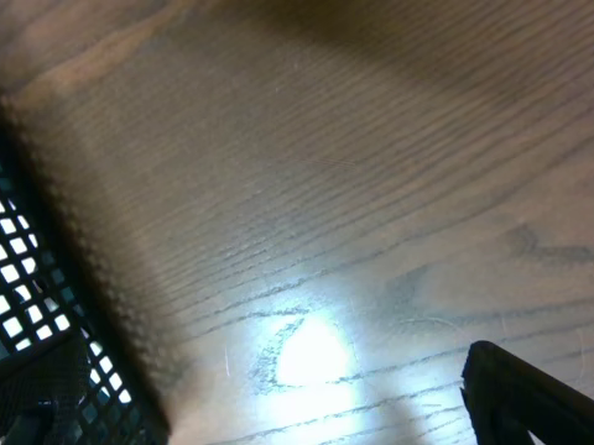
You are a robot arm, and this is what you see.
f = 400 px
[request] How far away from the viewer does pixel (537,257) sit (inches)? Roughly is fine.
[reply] 9 in
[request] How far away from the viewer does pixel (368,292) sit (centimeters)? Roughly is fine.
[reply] 24 cm
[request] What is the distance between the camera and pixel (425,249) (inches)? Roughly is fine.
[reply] 9 in
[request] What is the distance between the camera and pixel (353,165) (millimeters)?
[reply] 222 mm
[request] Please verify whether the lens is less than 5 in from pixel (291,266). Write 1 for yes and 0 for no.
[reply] 0
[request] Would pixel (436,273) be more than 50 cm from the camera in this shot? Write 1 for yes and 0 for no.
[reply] 0
